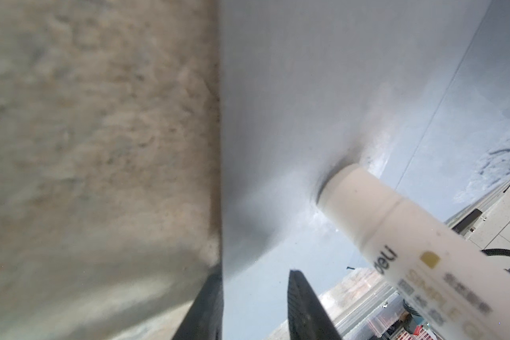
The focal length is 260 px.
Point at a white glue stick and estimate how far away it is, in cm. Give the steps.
Pixel: (491, 316)
Edge pixels: (431, 323), (483, 254)
Size in the image = √((483 - 431)² + (323 - 254)²) = 86 px
Physical size ≈ 2.3 cm
Depth = focal length × physical size / size in the image = 260 × 2.3 / 86 = 7.0 cm
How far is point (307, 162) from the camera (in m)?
0.084
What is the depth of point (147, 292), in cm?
7.7
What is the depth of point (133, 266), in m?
0.068
